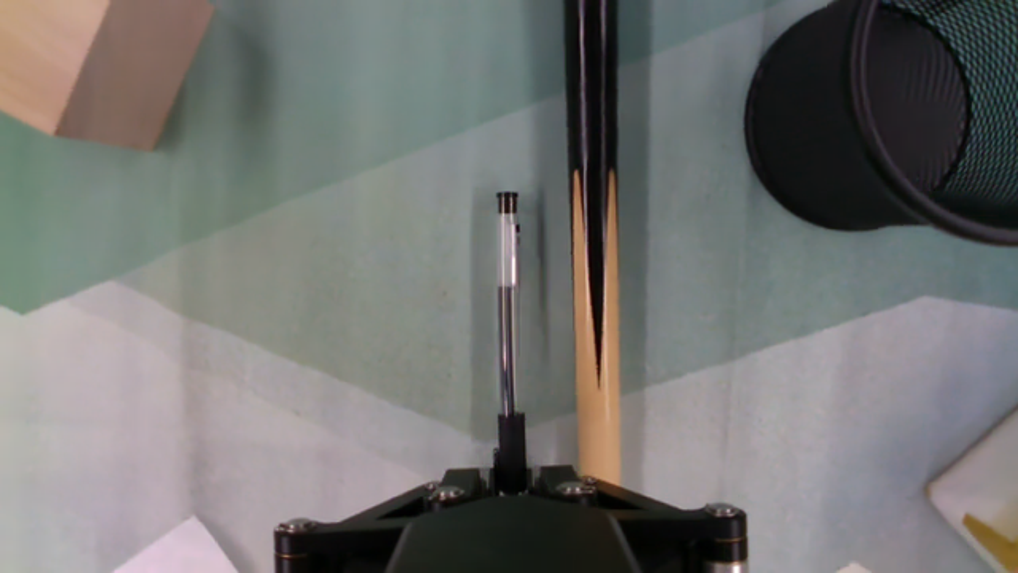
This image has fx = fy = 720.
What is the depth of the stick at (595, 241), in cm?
26.8
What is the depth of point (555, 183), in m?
0.27
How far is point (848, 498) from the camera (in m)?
0.28
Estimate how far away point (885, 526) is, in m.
0.28
